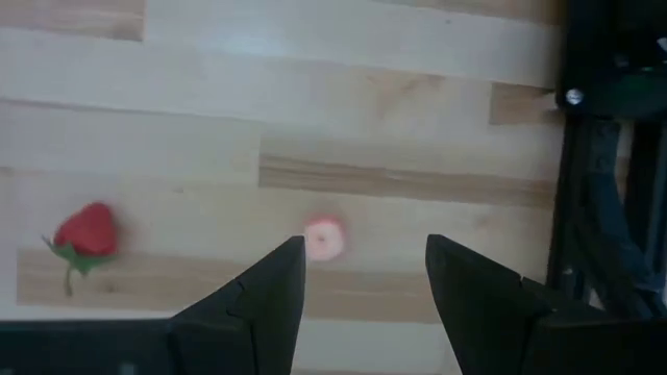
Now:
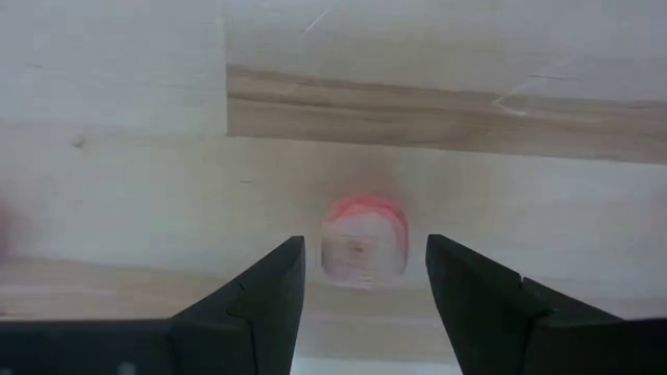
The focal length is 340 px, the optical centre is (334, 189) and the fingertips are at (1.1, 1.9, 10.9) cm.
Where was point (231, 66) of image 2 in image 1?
[263, 153]
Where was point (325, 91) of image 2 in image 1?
[308, 166]
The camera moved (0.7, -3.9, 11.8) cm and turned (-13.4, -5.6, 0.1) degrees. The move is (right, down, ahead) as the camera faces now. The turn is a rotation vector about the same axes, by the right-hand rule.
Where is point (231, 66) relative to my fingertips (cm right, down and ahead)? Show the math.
Same point in image 1: (263, 153)
Lens distortion: small
Without the rotation = (263, 153) rotated by (13.4, 5.6, -0.1) degrees = (294, 70)
Parallax in x = 294 − 231 = 63 px
Pixels from centre = 294 − 334 = -40 px
Depth = (focal length × move right − pixels from centre × move ahead) / parallax = (340 × 0.7 − (-40) × 11.8) / 63 = (238 − (-472)) / 63 = 710 / 63 = 11.3 cm
Right of the camera = (x − centre x) × depth / focal length = (231 − 334) × 11.3 / 340 = -3.4 cm
Down from the camera = (y − centre y) × depth / focal length = (66 − 189) × 11.3 / 340 = -4.1 cm
From the fingertips = (right, down, depth) − fingertips = (-3.4, -4.1, 11.3) − (1.1, 1.9, 10.9) = (-4.5, -6.0, 0.4) cm
Between the fingers? no
